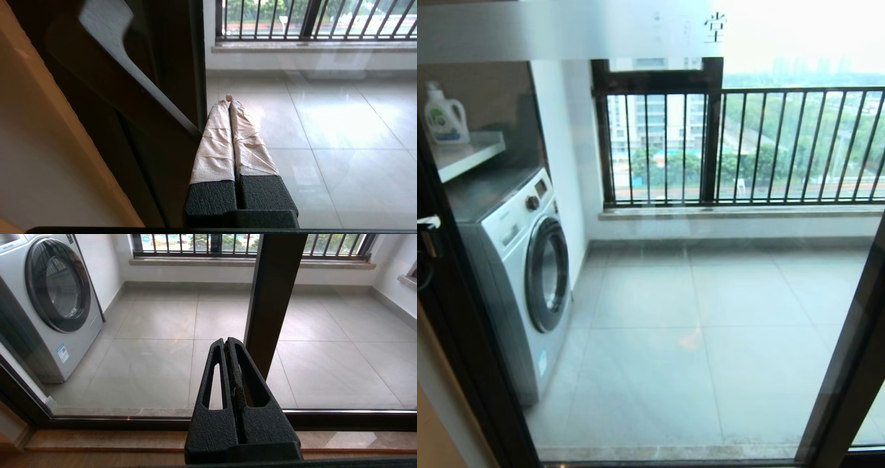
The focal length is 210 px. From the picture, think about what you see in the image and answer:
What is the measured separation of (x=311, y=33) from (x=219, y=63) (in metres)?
0.825

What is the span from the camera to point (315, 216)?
1.061 metres

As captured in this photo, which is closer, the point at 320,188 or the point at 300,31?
the point at 320,188

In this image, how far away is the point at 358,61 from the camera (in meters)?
1.784

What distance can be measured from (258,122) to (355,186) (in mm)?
686

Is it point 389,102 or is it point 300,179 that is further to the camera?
point 389,102

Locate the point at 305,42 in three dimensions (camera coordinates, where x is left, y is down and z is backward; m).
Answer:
(-0.828, -0.666, -1.796)

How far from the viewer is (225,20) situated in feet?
5.687

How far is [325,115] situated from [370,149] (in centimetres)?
35.4

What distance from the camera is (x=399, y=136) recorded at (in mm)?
1434

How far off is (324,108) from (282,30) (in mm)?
740

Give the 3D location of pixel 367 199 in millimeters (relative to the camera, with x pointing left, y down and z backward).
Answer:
(-865, 440, -1132)

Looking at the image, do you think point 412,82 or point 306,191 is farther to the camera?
point 412,82

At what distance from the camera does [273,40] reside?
1.802 m

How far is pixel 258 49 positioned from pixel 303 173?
3.438 feet

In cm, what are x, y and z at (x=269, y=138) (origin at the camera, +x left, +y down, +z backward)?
(-40.6, 13.1, -140.3)

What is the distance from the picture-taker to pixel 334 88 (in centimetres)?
178.0

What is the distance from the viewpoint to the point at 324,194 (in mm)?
1145

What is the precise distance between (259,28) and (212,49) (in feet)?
1.445

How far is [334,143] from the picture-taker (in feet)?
4.547

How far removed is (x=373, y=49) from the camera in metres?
1.762
